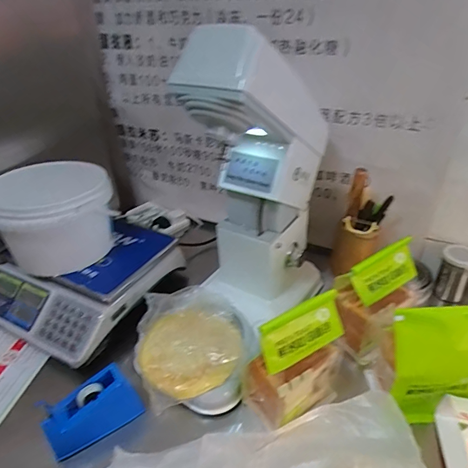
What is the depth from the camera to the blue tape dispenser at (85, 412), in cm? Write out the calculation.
Opposite edges: (46, 438), (135, 389)
Real span parallel to the image plane: about 16.1 cm
Span in pixels = sqrt((135 - 46)^2 + (438 - 389)^2) = 102 px
Focal length: about 380 px
Depth = focal length * real span / span in pixels = 380 * 16.1 / 102 = 60.0 cm
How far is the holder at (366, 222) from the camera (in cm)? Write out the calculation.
Opposite edges: (367, 171), (334, 276)
Real span parallel to the image plane: about 24.1 cm
Span in pixels = sqrt((367 - 334)^2 + (276 - 171)^2) = 110 px
Depth = focal length * real span / span in pixels = 380 * 24.1 / 110 = 83.3 cm
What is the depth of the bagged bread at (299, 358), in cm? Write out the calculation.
Opposite edges: (333, 289), (272, 428)
Real span parallel to the image plane: about 23.3 cm
Span in pixels = sqrt((333 - 272)^2 + (428 - 289)^2) = 152 px
Depth = focal length * real span / span in pixels = 380 * 23.3 / 152 = 58.2 cm
